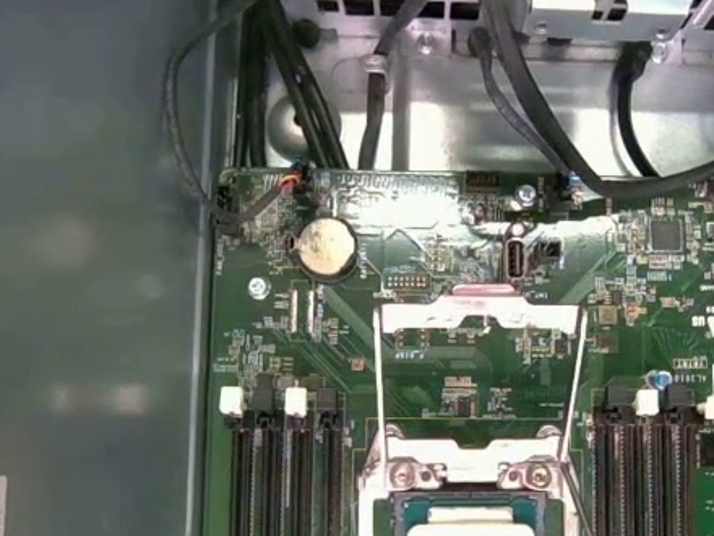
How far apart are the cpu cover @ 482,304 and the round silver coin battery @ 325,247 in real space, point to point?
(A) 2.7 centimeters
(B) 5.8 centimeters
-> B
For my lab report, what is the width of the round silver coin battery @ 325,247?
(A) 3.9 centimeters
(B) 6.6 centimeters
(C) 2.2 centimeters
-> C
From the camera, how far is the cpu cover @ 482,304?
(A) 5.5 centimeters
(B) 11.1 centimeters
(C) 22.5 centimeters
(D) 45.6 centimeters
-> C
